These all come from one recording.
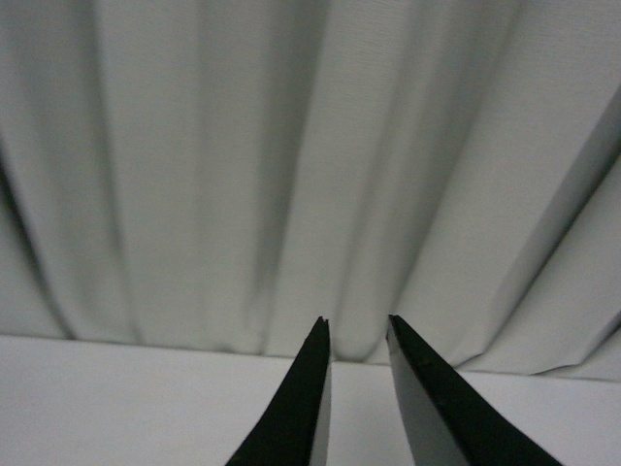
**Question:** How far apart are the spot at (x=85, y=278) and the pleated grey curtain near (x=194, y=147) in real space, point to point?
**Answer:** approx. 8.5 in

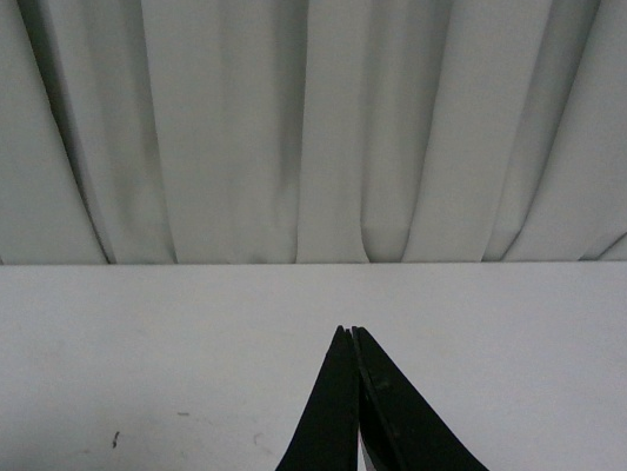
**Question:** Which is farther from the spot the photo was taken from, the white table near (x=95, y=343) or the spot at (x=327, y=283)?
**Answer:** the spot at (x=327, y=283)

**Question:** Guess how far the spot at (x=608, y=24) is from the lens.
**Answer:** approx. 15.9 in

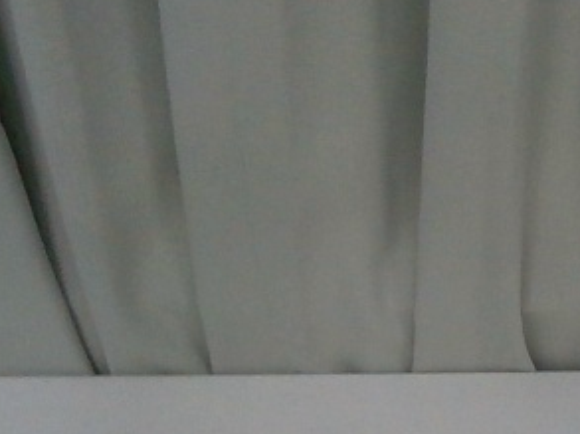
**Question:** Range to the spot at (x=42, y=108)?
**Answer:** approx. 19.3 in

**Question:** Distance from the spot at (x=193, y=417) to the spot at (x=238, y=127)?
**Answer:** approx. 8.1 in

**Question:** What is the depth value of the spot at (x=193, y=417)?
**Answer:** approx. 21.6 in

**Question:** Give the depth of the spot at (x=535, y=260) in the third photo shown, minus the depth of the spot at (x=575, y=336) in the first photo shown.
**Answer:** 3.8 in

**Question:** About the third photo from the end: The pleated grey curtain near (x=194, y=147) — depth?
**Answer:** approx. 11.2 in

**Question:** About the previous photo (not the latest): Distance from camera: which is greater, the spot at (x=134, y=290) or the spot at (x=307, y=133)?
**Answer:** the spot at (x=134, y=290)

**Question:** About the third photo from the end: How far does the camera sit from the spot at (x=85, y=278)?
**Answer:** approx. 15.7 in

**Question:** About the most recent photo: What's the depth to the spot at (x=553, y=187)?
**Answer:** approx. 18.7 in

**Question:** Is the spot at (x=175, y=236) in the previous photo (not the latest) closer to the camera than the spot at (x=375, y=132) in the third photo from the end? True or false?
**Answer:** false

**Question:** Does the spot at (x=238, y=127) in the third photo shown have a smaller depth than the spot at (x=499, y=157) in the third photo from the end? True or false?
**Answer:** false

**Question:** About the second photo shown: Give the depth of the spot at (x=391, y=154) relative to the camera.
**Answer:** approx. 19.3 in

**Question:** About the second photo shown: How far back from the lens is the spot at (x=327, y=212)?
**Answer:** approx. 20.6 in

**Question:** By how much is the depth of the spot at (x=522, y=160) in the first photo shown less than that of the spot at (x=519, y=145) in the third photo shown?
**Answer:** 7.1 in

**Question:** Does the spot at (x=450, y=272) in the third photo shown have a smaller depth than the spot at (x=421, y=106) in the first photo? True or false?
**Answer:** false

